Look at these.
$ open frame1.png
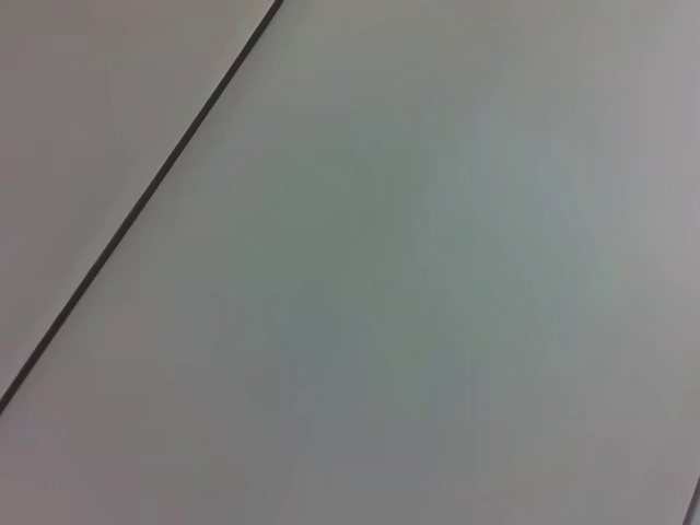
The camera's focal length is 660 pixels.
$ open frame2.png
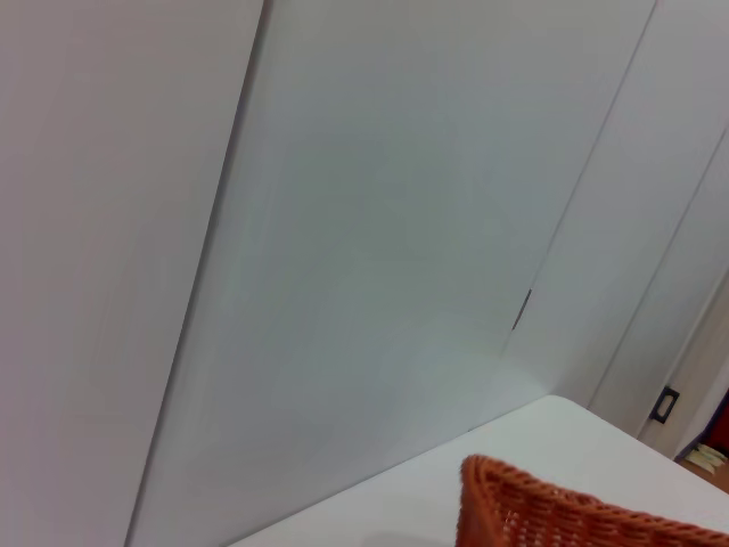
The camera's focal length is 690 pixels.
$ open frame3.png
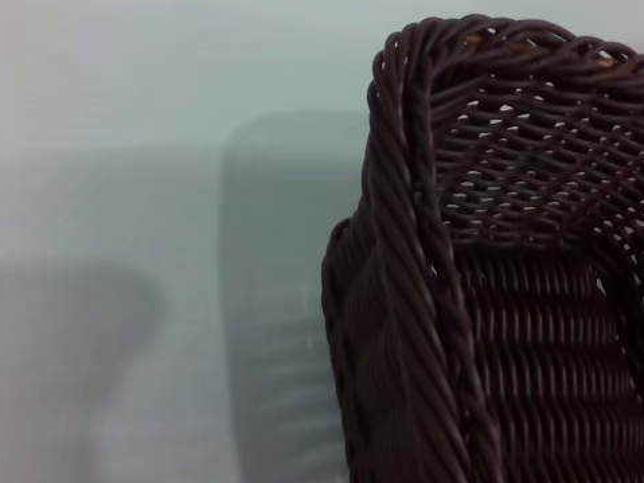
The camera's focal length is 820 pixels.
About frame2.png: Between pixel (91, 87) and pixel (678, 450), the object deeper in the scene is pixel (678, 450).
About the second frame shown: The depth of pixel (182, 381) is 14 in.
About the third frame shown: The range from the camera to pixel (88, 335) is 12 in.
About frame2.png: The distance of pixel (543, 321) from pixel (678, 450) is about 90 in.
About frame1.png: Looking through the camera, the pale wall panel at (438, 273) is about 17 in away.
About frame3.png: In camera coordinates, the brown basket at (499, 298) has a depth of 15 in.
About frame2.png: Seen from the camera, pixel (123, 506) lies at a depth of 15 in.
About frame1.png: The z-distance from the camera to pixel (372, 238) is 17 in.
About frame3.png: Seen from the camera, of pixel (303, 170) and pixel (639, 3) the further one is pixel (639, 3).
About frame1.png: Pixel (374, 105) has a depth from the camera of 18 in.
